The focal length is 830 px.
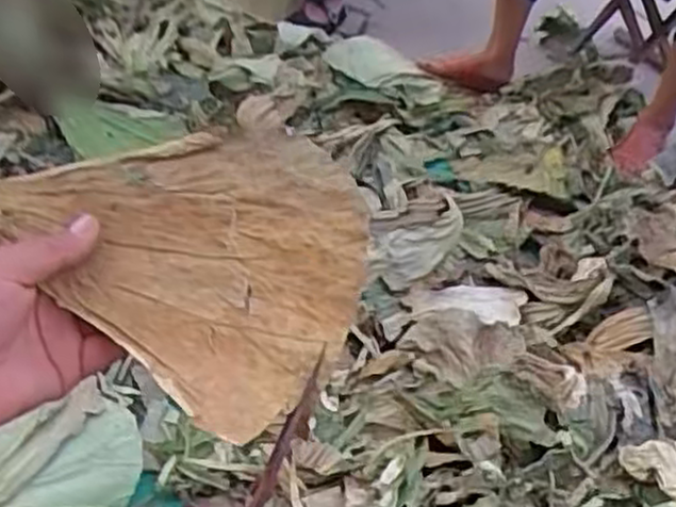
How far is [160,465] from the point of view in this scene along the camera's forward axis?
111.8 cm

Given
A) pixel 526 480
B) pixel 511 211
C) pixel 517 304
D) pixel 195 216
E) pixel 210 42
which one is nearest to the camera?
pixel 195 216

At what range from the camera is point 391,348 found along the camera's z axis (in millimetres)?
1232

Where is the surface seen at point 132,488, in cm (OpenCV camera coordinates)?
(-25.9, 29.6, 105.2)

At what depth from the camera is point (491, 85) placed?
2146 millimetres

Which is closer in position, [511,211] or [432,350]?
[432,350]

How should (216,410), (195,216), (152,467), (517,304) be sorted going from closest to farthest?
(216,410)
(195,216)
(152,467)
(517,304)

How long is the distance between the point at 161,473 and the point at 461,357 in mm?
437

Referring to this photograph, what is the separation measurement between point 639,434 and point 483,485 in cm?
22.4

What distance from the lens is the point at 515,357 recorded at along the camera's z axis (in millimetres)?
1148

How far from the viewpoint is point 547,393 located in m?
1.089

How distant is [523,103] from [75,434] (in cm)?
131.0

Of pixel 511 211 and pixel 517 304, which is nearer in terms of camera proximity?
pixel 517 304

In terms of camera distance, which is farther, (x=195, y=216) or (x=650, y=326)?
(x=650, y=326)

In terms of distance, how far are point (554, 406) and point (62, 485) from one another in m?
0.626

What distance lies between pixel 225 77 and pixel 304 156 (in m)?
1.580

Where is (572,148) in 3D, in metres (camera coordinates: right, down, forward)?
(0.522, -0.234, 1.826)

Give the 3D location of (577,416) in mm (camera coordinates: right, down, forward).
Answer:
(306, 209, 1045)

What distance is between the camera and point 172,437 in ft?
3.761

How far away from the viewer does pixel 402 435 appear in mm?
1057

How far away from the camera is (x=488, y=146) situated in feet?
6.205

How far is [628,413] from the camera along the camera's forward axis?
104.1 cm

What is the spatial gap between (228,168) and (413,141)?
1374mm
